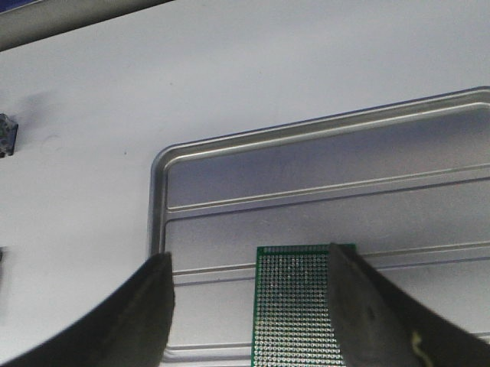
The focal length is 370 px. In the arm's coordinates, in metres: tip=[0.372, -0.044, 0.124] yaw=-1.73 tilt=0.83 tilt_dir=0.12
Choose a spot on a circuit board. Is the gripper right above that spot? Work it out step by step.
Circuit board: at (297, 306)
Spot straight below the gripper: (306, 307)
Error right in the image ≈ -0.005 m
Error up in the image ≈ 0.001 m
Image right, in the arm's axes = (cos(yaw), sin(yaw)) = (cos(-1.73), sin(-1.73)) = (-0.159, -0.987)
Image up, in the arm's axes = (-sin(yaw), cos(yaw)) = (0.987, -0.159)
Move = error right · image right + error up · image up = -0.005 · (-0.159, -0.987) + 0.001 · (0.987, -0.159) = (0.002, 0.005) m
New position = tip + move = (0.372, -0.044) + (0.002, 0.005) = (0.374, -0.039) m
Length of the move = √(0.002² + 0.005²) = 0.005 m
Lined up (within 0.02 m)? 0.005 < 0.02, so yes
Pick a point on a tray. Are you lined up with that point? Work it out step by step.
Tray: at (230, 164)
Spot straight below the gripper: (306, 307)
Error right in the image ≈ -0.044 m
Error up in the image ≈ 0.097 m
Image right, in the arm's axes = (cos(yaw), sin(yaw)) = (cos(-1.73), sin(-1.73)) = (-0.159, -0.987)
Image up, in the arm's axes = (-sin(yaw), cos(yaw)) = (0.987, -0.159)
Move = error right · image right + error up · image up = -0.044 · (-0.159, -0.987) + 0.097 · (0.987, -0.159) = (0.103, 0.028) m
New position = tip + move = (0.372, -0.044) + (0.103, 0.028) = (0.475, -0.016) m
Length of the move = √(0.103² + 0.028²) = 0.107 m
Lined up (within 0.02 m)? 0.107 ≥ 0.02, so no
